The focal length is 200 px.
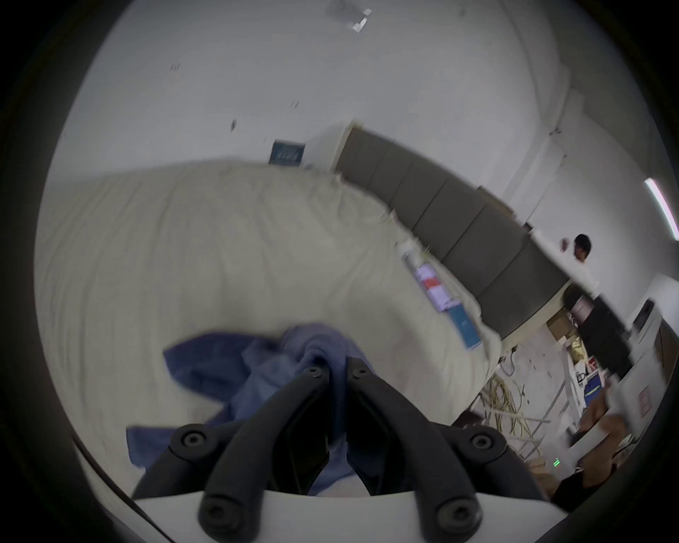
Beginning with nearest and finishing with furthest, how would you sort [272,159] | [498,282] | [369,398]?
[369,398]
[498,282]
[272,159]

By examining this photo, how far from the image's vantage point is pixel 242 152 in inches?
31.07

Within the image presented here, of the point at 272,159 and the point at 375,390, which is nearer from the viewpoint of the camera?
the point at 375,390

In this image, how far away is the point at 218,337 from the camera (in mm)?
248

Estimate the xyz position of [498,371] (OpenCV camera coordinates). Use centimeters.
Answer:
(120.4, 75.3, 108.6)

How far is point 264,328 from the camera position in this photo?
29.5 cm

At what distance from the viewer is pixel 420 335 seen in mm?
404

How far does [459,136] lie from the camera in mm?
1347

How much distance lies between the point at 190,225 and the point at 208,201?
128 mm

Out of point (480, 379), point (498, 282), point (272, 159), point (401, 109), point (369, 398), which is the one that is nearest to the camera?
point (369, 398)

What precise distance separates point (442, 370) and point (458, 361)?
6.8cm

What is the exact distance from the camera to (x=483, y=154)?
1.69 meters

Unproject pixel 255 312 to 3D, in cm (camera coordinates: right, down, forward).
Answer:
(-13.9, 6.6, 30.7)

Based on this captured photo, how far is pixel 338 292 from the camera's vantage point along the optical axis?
406 millimetres

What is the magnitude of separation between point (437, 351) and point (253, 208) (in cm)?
59.0

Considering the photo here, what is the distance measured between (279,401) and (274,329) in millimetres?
252

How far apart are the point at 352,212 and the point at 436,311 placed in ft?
1.37

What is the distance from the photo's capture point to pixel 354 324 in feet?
1.20

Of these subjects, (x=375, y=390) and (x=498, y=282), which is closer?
(x=375, y=390)

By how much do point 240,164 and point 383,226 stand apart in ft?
2.21

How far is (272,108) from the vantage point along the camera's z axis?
0.70 m

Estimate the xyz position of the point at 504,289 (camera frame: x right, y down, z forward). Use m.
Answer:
(0.460, 0.049, 0.439)

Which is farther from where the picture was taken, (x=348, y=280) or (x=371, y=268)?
(x=371, y=268)
